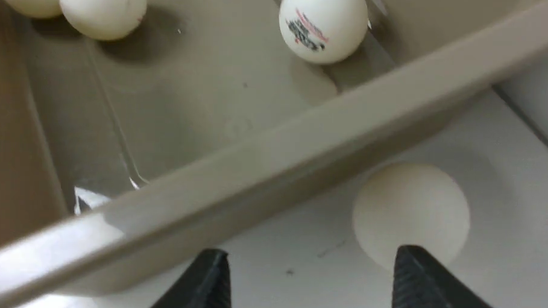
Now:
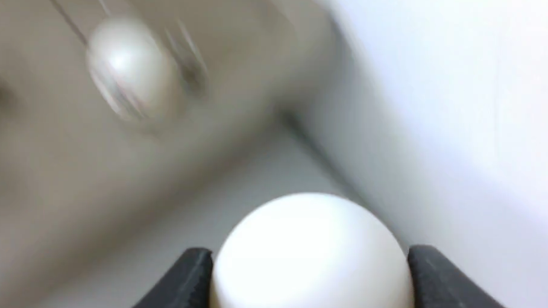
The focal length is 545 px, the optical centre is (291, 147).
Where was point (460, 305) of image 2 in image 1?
on the gripper
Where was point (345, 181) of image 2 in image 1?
[539, 128]
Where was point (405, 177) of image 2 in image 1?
out of view
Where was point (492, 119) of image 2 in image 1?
out of view
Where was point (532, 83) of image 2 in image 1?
out of view
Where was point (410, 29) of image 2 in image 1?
out of view
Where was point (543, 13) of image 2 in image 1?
out of view
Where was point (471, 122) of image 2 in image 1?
out of view
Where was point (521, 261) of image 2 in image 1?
out of view
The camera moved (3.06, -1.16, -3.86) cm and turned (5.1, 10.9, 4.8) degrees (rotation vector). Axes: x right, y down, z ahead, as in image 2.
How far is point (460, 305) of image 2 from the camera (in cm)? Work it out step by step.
Same point in image 1: it moves with the camera, so can't triangulate
Depth by eye ≈ 8.8 cm
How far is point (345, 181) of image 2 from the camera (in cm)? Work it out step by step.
Same point in image 1: (539, 128)
Lens distortion: small
Corrected for the turn = (539, 128) rotated by (-5.1, -10.9, -4.8) degrees = (422, 161)
Shift in x = 422 - 345 = 77 px
Pixels from centre = 422 - 291 = 131 px
Depth = (focal length · move right - pixels from centre · move ahead) / shift = (545 · 3.06 - 131 · (-3.86)) / 77 = (1667.7 - (-505.66)) / 77 = 2173.36 / 77 = 28.2 cm
